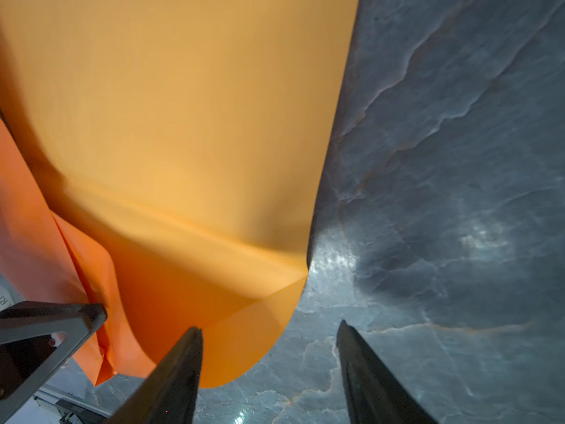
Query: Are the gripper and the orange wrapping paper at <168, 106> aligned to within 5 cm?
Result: No.
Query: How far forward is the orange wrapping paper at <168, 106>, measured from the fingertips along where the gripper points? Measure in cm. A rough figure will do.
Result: Approx. 6 cm.
